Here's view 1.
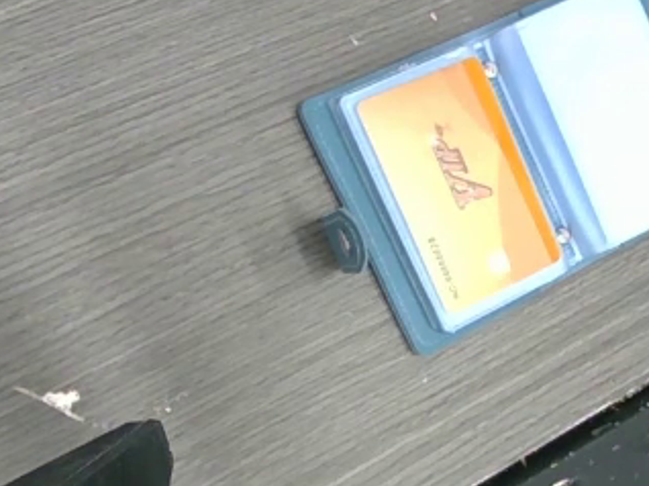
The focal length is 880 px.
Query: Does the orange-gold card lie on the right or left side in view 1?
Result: Right.
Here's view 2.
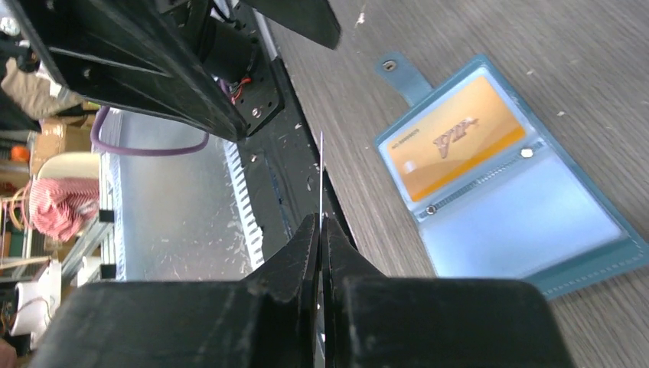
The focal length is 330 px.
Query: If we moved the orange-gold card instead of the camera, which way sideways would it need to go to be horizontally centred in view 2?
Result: Left.
